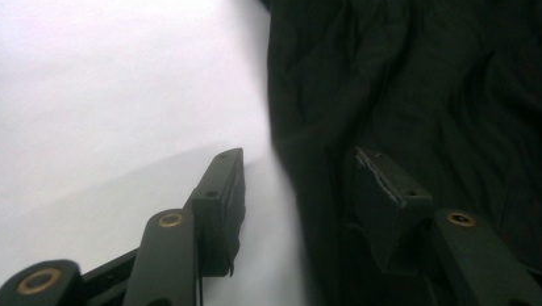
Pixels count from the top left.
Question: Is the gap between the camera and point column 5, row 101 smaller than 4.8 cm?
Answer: no

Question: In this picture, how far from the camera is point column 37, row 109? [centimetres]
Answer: Close to 10.3 cm.

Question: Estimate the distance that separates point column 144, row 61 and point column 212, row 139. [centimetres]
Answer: It's about 4.7 cm.

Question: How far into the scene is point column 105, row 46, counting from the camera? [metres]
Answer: The camera is 0.121 m from point column 105, row 46.

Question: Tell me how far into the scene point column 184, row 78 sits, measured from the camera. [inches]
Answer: Around 4.9 in.

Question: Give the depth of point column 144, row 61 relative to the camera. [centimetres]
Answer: It's roughly 12.3 cm from the lens.

